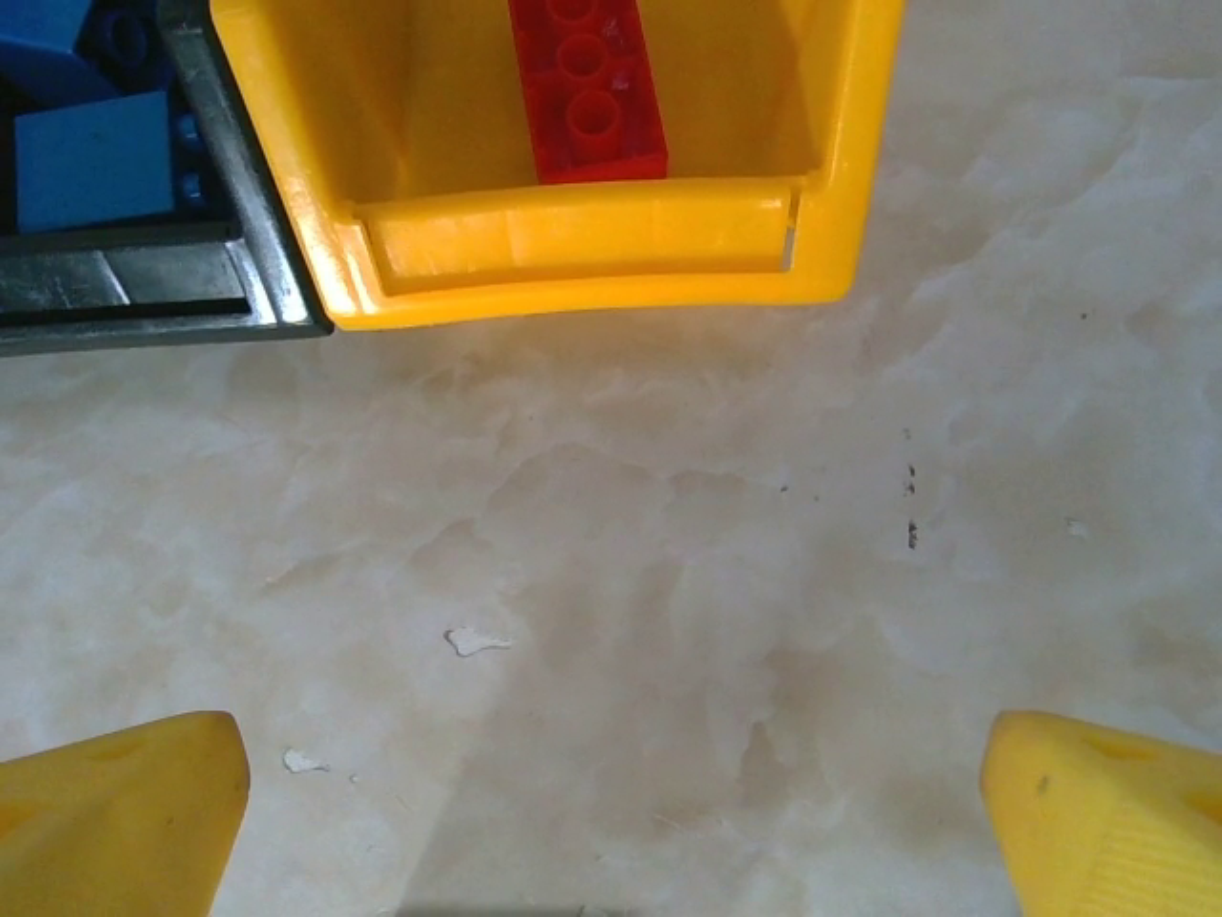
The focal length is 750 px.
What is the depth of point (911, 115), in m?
0.204
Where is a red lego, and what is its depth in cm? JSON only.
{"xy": [583, 62], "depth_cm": 18.7}
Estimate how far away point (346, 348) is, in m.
0.204
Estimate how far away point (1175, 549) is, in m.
0.183
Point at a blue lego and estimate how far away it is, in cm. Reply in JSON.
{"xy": [69, 52], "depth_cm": 18.3}
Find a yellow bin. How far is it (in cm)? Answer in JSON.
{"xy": [388, 113], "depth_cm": 19.3}
